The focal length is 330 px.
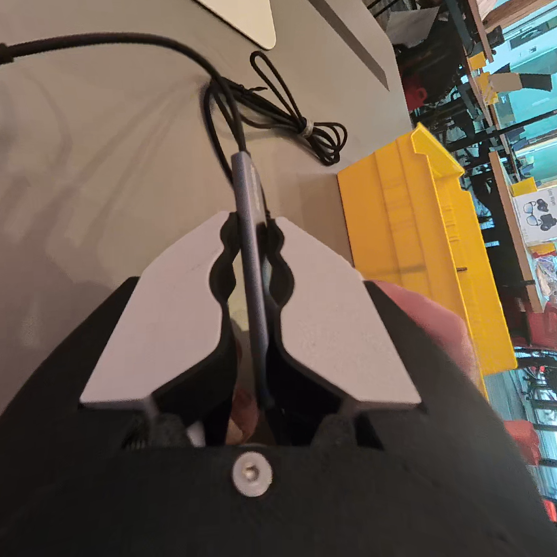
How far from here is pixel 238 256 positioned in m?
0.241

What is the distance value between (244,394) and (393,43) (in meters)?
3.894

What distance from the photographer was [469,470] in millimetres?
59

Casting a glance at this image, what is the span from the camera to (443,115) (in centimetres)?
378.3

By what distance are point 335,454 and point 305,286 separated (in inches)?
1.77

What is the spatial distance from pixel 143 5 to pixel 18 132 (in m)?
0.145

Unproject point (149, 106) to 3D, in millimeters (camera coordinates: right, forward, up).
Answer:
(-87, 199, 116)

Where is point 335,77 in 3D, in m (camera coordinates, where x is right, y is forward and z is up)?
(0.079, 0.451, 0.295)

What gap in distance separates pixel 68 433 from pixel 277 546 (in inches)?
1.57

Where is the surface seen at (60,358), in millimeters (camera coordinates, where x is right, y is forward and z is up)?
(-48, 69, -17)

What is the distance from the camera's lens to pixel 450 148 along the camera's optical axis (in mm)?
3627

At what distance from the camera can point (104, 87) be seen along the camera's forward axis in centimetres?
17.6

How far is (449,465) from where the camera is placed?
5.9cm

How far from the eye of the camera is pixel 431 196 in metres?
0.321

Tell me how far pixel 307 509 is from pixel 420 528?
1.5 cm

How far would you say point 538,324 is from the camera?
2.129 m

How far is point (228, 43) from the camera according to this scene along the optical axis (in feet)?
0.898
